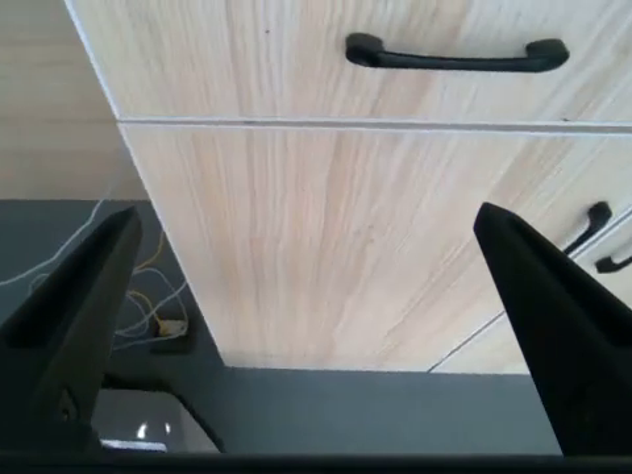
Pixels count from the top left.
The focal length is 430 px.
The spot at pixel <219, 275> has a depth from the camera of 577 mm.
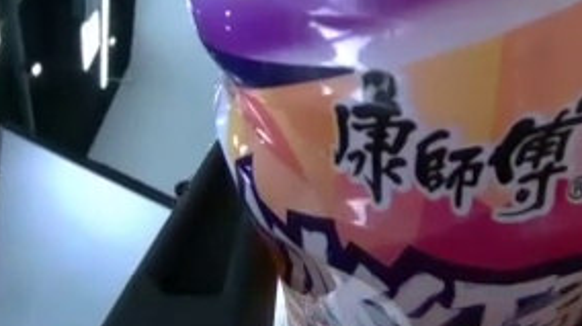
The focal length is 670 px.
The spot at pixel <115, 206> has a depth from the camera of 705 mm.
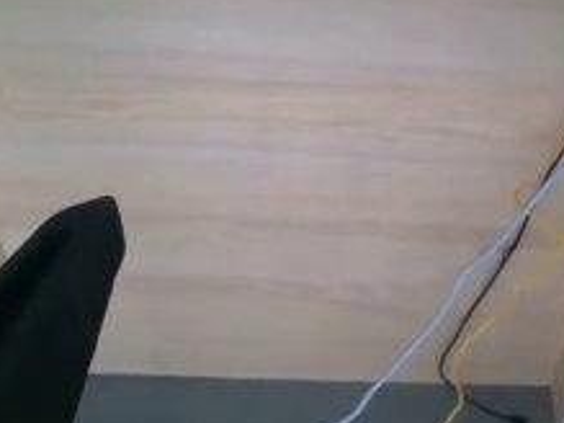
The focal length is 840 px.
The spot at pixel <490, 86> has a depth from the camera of 872 mm.
